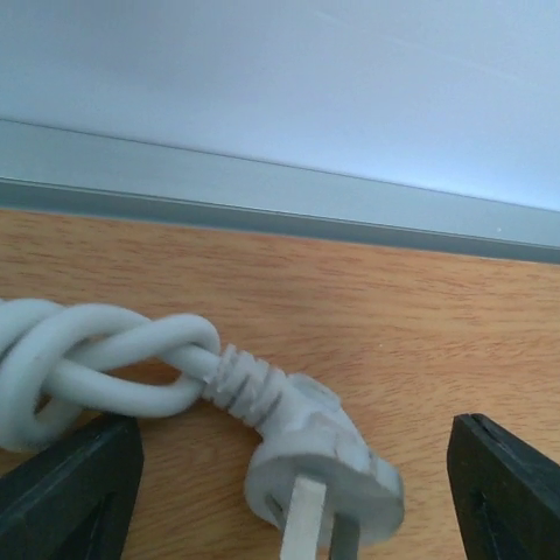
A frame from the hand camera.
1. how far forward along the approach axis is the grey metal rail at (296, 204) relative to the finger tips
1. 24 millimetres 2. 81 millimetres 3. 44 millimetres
2
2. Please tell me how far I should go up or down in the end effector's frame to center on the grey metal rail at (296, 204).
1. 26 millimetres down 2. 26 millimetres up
2
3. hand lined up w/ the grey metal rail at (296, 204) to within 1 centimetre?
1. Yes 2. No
2
